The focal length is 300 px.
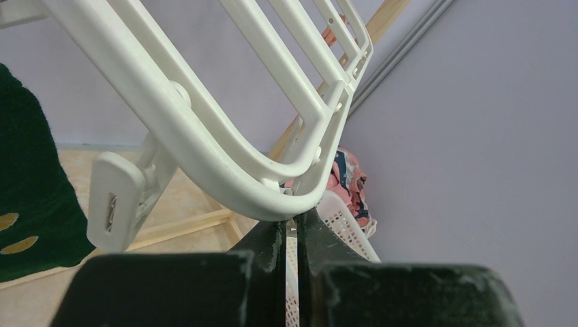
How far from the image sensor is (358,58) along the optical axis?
0.263 meters

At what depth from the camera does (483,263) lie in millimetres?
695

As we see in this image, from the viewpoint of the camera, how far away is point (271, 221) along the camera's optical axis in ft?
0.341

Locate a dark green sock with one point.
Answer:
(27, 197)

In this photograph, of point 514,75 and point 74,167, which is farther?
point 514,75

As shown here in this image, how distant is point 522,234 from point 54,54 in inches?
37.12

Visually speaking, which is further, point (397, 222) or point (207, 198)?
point (397, 222)

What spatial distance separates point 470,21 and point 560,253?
0.556 m

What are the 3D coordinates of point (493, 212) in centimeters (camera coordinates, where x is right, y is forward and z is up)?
(46.6, 68.2, -11.4)

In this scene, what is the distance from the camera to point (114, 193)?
111mm

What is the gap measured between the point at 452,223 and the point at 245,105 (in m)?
0.597

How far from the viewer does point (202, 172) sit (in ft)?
0.288

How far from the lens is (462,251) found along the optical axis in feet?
2.382

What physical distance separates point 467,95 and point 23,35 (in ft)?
2.802

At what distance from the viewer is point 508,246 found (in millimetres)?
663

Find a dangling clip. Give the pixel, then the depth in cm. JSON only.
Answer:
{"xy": [119, 197], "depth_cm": 11.1}

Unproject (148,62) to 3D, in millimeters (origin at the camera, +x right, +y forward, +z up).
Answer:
(-41, 82, 28)

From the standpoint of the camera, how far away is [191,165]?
3.44 inches

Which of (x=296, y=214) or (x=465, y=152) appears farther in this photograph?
(x=465, y=152)
